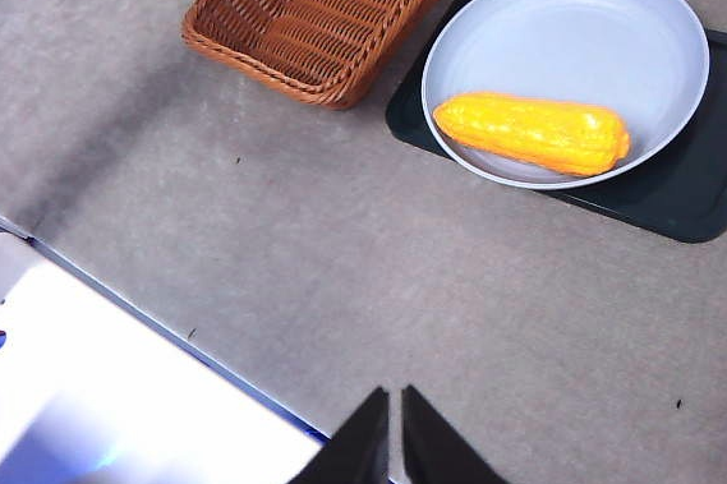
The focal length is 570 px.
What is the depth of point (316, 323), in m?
0.432
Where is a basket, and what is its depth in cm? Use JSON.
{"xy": [312, 30], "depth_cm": 54.0}
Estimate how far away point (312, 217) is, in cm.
46.9
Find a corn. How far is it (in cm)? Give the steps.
Position in the image: (567, 138)
Endpoints: (436, 120), (628, 146)
Apparent span = sqrt((628 - 436)**2 + (146 - 120)**2) = 194 px
Real span ~ 13.3 cm
Distance from the camera = focal length * real span / apparent span = 570 * 13.3 / 194 = 39.1 cm
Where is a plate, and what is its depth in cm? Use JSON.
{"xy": [584, 31], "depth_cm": 44.9}
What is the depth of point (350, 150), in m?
0.485
